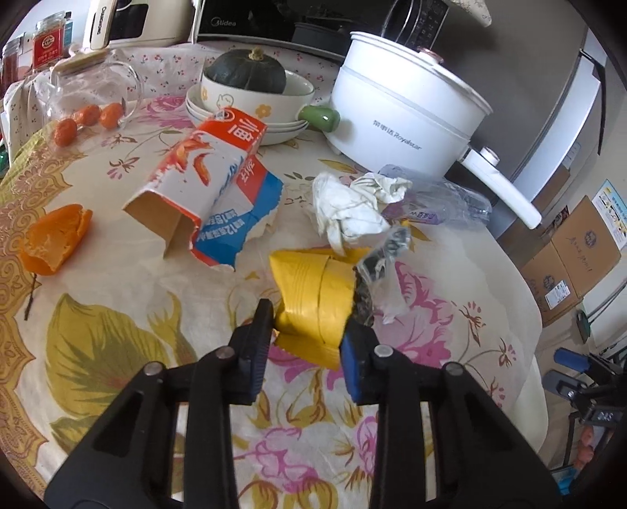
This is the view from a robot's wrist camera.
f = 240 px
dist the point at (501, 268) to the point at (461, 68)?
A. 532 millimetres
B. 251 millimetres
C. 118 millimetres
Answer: A
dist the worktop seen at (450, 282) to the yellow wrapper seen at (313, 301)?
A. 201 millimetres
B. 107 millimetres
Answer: A
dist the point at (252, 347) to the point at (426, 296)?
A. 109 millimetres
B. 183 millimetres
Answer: B
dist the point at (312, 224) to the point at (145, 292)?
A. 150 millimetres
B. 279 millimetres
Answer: A
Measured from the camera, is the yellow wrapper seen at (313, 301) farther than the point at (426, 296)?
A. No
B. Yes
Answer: A
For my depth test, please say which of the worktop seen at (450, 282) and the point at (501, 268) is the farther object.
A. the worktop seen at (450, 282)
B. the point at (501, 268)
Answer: B
